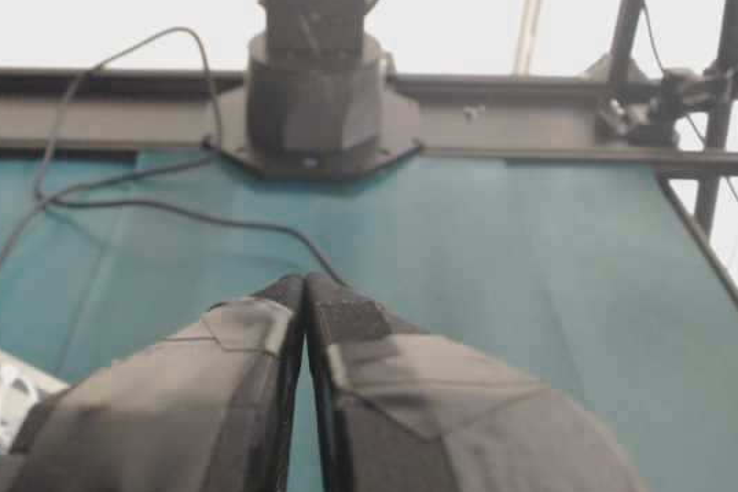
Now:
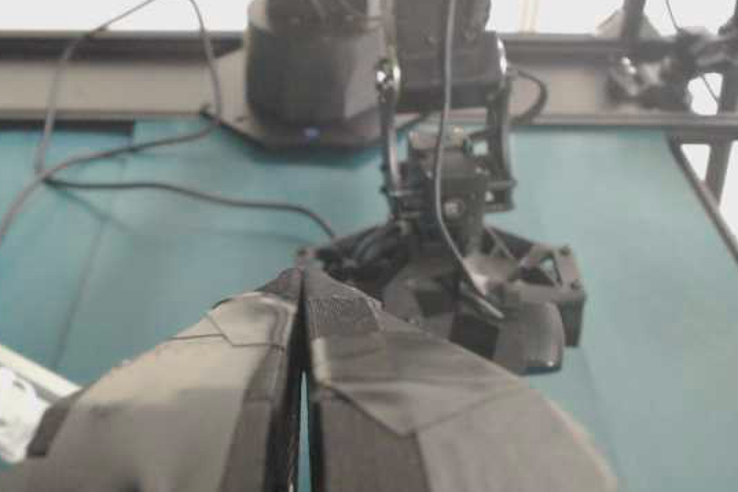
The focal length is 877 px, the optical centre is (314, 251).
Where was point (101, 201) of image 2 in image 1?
[102, 226]
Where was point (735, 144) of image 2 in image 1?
[722, 181]
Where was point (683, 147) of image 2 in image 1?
[672, 182]
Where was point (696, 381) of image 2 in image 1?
[686, 396]
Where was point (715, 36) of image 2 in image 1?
[699, 77]
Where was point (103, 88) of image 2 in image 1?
[107, 122]
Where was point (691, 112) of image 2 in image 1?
[678, 149]
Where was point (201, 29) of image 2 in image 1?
[204, 68]
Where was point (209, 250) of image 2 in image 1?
[208, 270]
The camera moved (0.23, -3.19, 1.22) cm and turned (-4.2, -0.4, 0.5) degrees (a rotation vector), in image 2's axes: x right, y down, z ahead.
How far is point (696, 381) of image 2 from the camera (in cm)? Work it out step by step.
Same point in image 1: (686, 396)
Lens distortion: small
Without the rotation = (686, 396) rotated by (4.2, 0.4, -0.5) degrees = (691, 328)
Shift in y = 328 - 381 = -53 px
Pixels from centre = 328 - 251 = 77 px
Depth = (focal length * move down - pixels from centre * move ahead) / shift = (877 * (-3.19) - 77 * 1.22) / (-53) = (-2797.63 - 93.94) / (-53) = -2891.57 / (-53) = 54.6 cm
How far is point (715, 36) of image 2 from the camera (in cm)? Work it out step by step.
Same point in image 1: (699, 77)
Lens distortion: small
Without the rotation = (699, 77) rotated by (4.2, 0.4, -0.5) degrees = (711, 5)
Shift in y = 5 - 36 = -31 px
Pixels from centre = 5 - 251 = -246 px
Depth = (focal length * move down - pixels from centre * move ahead) / shift = (877 * (-3.19) - (-246) * 1.22) / (-31) = (-2797.63 - (-300.12)) / (-31) = -2497.51 / (-31) = 80.6 cm
